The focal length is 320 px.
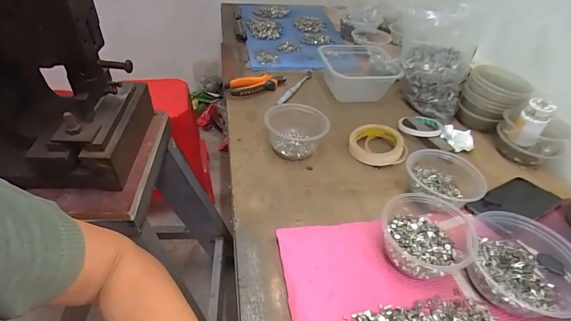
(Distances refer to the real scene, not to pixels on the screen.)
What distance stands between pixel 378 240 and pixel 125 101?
1.645 ft

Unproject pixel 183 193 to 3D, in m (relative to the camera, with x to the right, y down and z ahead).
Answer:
(-0.288, 0.094, 0.902)

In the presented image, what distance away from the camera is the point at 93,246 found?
1.078 feet

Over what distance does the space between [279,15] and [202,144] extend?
0.66 m

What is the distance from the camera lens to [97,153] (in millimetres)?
495

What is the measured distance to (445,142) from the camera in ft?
2.09

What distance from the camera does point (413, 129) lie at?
649mm

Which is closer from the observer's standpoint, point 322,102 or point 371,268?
point 371,268

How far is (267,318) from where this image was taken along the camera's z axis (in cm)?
37.3

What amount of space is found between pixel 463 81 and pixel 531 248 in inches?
15.48

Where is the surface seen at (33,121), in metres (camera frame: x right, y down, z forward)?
(-0.415, -0.065, 0.523)

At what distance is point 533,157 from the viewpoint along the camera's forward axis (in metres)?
0.59

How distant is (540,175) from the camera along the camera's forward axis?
0.61 meters

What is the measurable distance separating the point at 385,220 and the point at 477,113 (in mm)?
399

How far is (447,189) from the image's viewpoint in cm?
51.5

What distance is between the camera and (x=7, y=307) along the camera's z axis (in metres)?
0.24

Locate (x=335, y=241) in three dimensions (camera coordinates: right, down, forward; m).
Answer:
(0.069, 0.113, 0.442)

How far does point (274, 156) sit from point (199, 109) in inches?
47.07

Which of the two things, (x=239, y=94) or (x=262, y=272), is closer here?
(x=262, y=272)

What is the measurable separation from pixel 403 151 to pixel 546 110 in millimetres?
244

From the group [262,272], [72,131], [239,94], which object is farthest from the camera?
[239,94]

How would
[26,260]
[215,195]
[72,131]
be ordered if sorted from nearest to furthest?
[26,260] < [72,131] < [215,195]

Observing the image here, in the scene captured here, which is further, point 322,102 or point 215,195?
point 215,195
